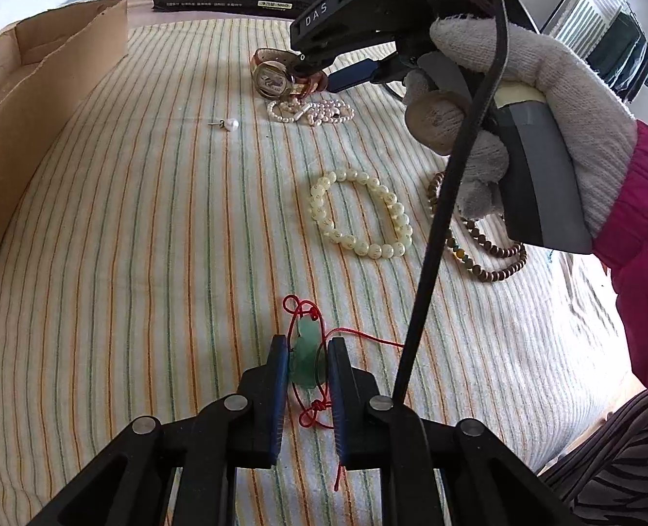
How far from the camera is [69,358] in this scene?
8.9 centimetres

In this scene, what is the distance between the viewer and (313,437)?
0.355 ft

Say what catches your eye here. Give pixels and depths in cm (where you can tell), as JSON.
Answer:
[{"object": "watch", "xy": [274, 78], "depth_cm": 18.9}, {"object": "pale bead bracelet", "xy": [361, 214]}, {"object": "green jade pendant", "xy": [306, 359], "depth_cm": 11.7}, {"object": "pearl earring", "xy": [230, 124], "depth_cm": 16.6}, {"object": "red cord", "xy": [313, 408]}, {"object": "brown bead string", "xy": [489, 275]}]

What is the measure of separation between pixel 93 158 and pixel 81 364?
0.389 ft

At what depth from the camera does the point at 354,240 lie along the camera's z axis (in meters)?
0.152

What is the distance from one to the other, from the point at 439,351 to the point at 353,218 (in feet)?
0.281

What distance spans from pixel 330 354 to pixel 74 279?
121mm

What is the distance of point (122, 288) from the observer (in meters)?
0.110

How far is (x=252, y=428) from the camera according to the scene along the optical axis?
66 millimetres

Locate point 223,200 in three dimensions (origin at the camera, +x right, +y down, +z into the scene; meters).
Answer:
(-0.051, -0.032, 0.144)

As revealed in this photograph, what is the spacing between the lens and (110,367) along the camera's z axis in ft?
0.311

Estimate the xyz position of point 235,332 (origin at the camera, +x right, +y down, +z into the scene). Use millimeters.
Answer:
(-37, 29, 119)

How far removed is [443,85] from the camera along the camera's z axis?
0.114 metres

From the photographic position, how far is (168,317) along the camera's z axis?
0.370 feet

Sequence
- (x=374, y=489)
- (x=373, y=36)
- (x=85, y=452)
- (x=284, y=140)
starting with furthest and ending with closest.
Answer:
(x=284, y=140), (x=373, y=36), (x=374, y=489), (x=85, y=452)

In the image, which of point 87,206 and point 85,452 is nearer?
point 85,452

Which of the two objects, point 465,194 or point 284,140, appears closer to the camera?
point 465,194

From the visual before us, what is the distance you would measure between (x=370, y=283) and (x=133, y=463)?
0.418 feet
